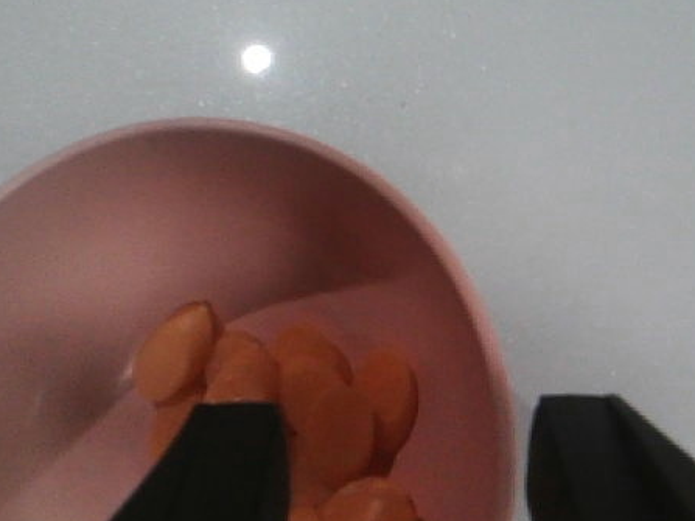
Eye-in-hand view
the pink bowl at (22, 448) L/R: left
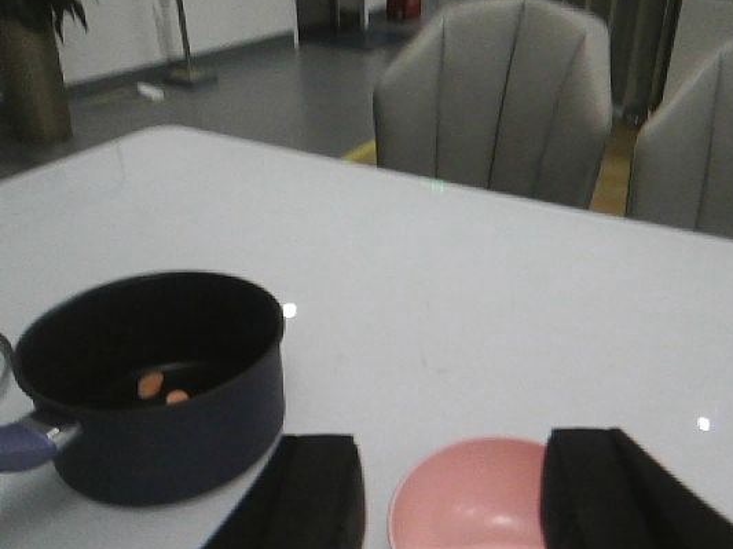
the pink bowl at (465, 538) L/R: right
